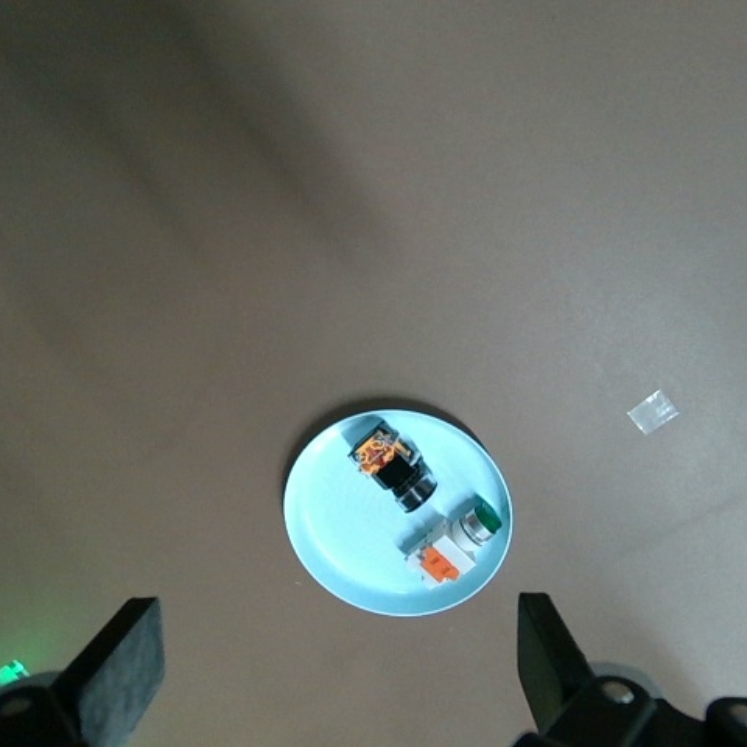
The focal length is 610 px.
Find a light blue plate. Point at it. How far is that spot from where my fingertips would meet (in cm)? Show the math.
Where the fingertips would meet: pixel (344, 608), depth ≈ 16.4 cm
Light blue plate: pixel (350, 533), depth ≈ 50.8 cm
Forward = object depth − fingertip depth = 50.8 − 16.4 = 34.4 cm
Right of the fingertips ≈ -1.6 cm
Down from the fingertips ≈ 6.6 cm
Distance = √(forward² + right² + down²) = √(34.4² + (-1.6)² + 6.6²) = 35.1 cm
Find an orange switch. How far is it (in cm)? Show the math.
Location: (436, 567)
Edges: (423, 552), (451, 579)
Span in the image = √((451 − 423)² + (579 − 552)²) = 39 px
True span ≈ 3.2 cm
Distance = focal length × true span / span in the image = 610 × 3.2 / 39 = 50.1 cm
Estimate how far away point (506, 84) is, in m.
0.399
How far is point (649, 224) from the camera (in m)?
0.413
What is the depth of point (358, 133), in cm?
42.0
